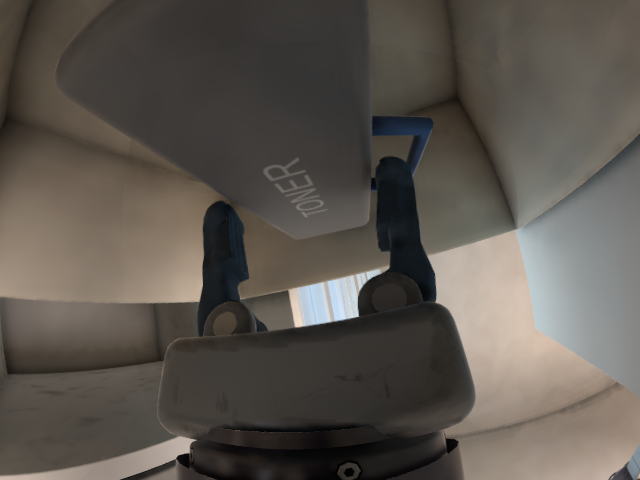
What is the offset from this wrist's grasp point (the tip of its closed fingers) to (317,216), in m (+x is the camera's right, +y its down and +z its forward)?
(0.006, 0.007, 0.037)

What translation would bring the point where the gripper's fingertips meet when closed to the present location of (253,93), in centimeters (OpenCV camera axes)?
(-0.7, -1.2, -7.1)

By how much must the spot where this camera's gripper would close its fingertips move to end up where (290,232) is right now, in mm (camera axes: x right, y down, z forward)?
(-14, 16, 64)

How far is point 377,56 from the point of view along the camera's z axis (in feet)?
0.536

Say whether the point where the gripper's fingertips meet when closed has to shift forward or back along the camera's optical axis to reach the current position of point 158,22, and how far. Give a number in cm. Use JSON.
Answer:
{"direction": "back", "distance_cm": 9.6}

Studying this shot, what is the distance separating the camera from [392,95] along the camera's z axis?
0.695 ft

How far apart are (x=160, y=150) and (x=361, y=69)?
0.191ft

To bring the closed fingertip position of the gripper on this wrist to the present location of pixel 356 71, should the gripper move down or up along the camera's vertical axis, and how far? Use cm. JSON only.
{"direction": "up", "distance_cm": 1.7}

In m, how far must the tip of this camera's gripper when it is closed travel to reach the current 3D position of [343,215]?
0.052

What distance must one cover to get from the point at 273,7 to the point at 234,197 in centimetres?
8.4

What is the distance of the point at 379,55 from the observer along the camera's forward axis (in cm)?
16.2

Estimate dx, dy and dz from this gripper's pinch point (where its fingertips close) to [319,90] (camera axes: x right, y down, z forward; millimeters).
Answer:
(8, -14, -68)

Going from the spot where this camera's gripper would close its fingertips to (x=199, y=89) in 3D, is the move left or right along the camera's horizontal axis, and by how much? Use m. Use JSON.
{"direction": "left", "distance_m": 0.018}

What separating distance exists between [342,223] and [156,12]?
0.565ft

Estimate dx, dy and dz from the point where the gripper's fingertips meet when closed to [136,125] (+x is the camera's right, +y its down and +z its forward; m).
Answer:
(-0.038, -0.007, -0.074)

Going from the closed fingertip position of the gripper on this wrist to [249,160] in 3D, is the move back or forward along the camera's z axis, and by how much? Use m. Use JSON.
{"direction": "back", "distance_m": 0.042}

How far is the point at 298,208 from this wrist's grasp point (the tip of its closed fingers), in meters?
0.016

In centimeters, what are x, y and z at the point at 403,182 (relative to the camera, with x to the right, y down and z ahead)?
(3.4, -2.3, 9.6)

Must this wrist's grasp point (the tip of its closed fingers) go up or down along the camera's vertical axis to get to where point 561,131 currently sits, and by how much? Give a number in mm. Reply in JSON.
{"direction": "up", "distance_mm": 28}

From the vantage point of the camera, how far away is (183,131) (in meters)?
0.055
